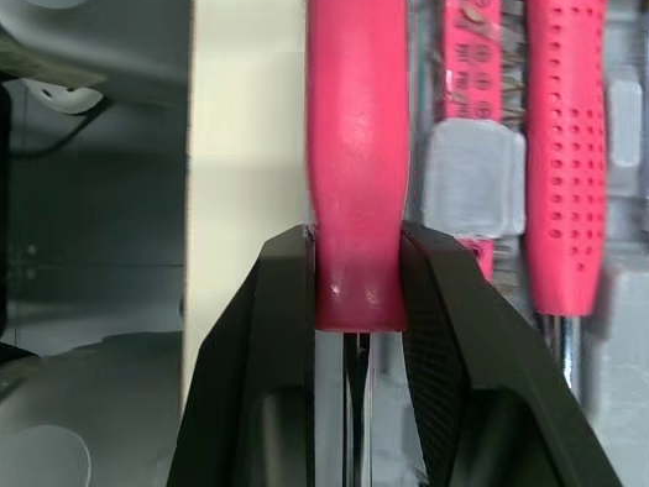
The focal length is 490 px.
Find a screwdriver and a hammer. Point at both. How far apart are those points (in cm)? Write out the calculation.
Screwdriver: at (355, 116), depth ≈ 8.8 cm
Hammer: at (563, 142), depth ≈ 12.7 cm
Gap across the image ≈ 5.8 cm
Depth gap = 12.7 - 8.8 = 3.9 cm
Distance = sqrt(gap across the image^2 + depth gap^2) = sqrt(5.8^2 + 3.9^2) = 7.0 cm
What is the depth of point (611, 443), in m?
0.125
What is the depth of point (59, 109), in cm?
77.6
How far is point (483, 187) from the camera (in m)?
0.127
